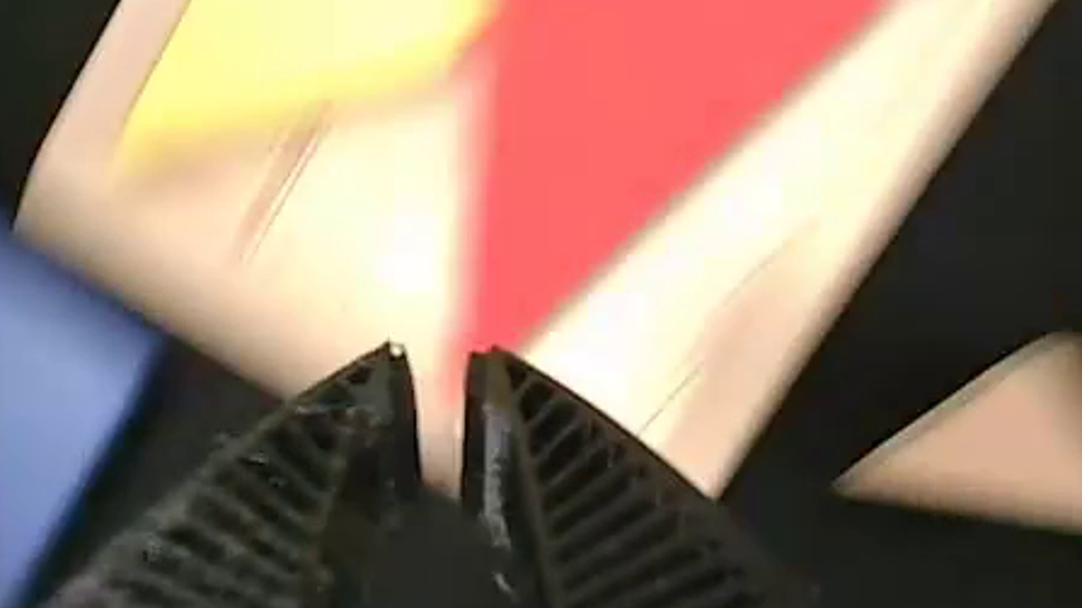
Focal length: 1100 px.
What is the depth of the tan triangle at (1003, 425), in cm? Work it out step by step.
Physical size ≈ 2.8 cm
Edges: (988, 520), (1015, 355)
Size in pixels = √((1015 − 988)² + (520 − 355)²) = 167 px
Depth = focal length × physical size / size in pixels = 1100 × 2.8 / 167 = 18.4 cm
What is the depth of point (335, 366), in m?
0.181
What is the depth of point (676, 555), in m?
0.096
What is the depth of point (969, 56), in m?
0.174
